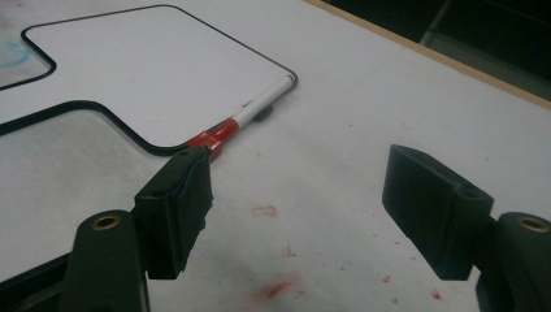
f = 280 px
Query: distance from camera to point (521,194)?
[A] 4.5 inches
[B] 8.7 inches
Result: B
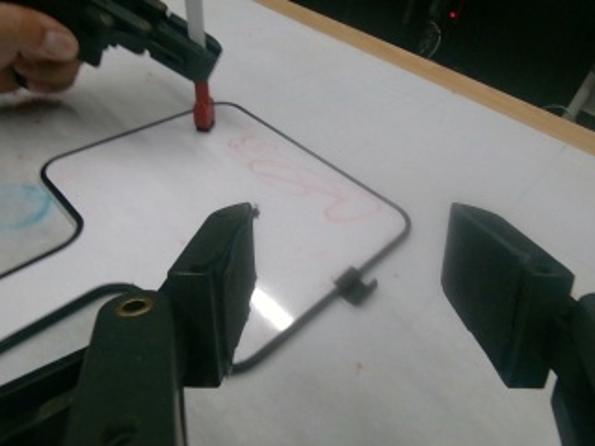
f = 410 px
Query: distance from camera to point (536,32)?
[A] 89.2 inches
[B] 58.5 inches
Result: B
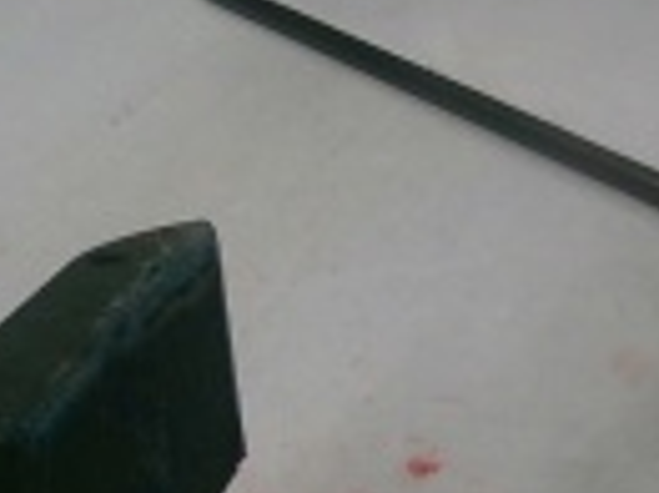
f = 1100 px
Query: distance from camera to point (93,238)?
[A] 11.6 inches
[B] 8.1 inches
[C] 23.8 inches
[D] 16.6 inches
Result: B
